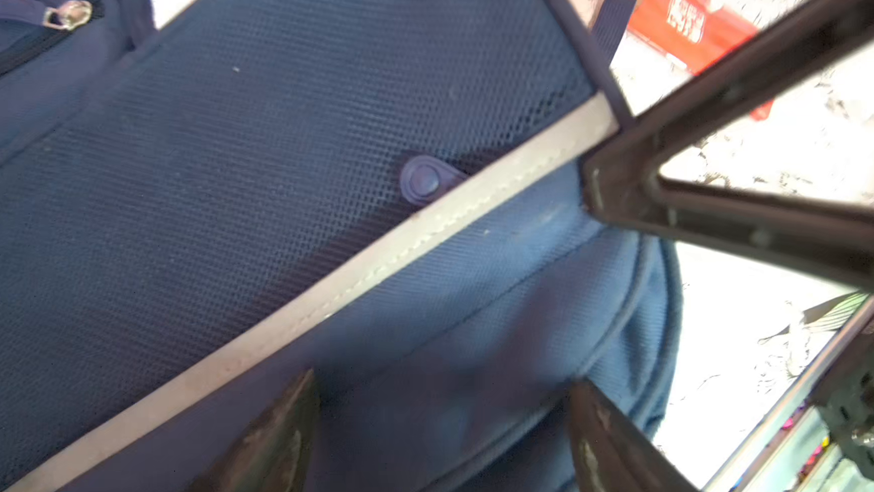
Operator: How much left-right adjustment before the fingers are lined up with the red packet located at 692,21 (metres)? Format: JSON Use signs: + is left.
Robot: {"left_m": -0.224}
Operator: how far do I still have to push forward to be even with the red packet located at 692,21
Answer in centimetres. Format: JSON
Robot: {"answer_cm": 26.4}
